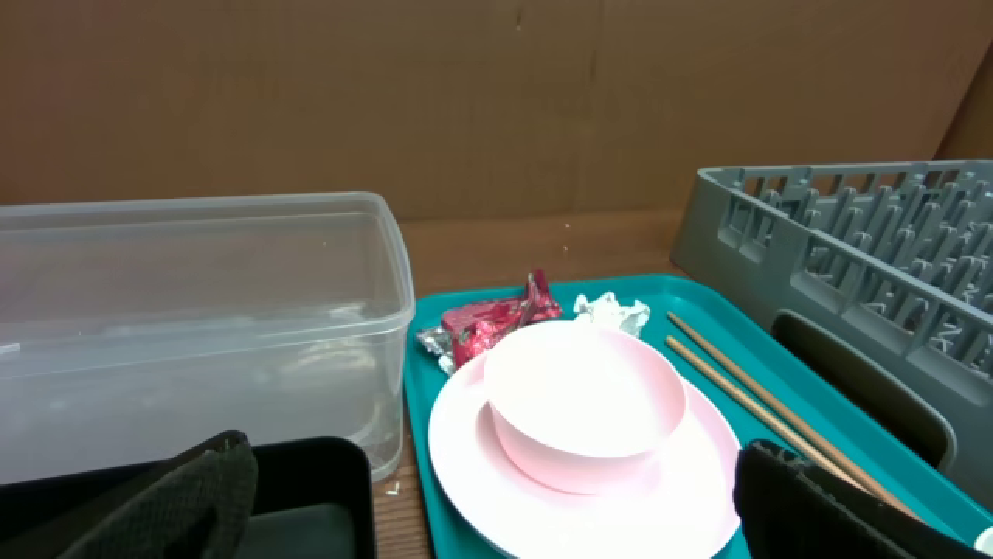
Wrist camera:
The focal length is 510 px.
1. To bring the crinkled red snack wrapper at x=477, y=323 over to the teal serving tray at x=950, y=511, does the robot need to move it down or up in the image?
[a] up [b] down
[b]
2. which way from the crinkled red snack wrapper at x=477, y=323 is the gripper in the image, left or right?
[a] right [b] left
[a]
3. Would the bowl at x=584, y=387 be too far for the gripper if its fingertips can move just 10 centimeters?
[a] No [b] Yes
[b]
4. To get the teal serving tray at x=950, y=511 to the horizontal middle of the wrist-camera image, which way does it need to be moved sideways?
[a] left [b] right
[a]
